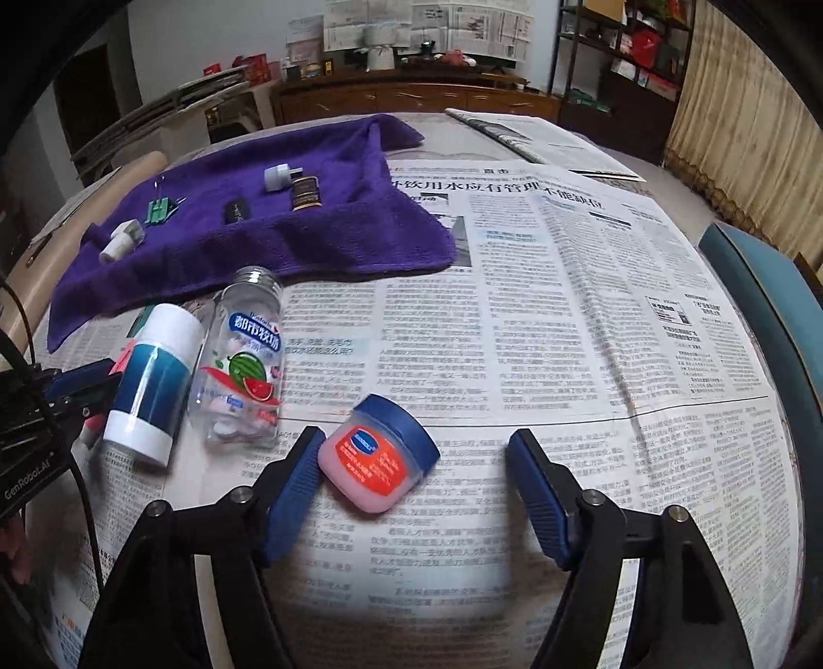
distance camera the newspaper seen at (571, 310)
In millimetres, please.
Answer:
166 millimeters
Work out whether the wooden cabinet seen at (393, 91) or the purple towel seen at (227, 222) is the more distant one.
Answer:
the wooden cabinet
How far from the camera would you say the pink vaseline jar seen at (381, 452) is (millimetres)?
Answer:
99 millimeters
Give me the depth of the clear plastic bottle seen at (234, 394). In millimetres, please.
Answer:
103 millimeters
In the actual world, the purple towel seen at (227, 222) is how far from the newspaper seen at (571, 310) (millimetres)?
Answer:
255 millimeters
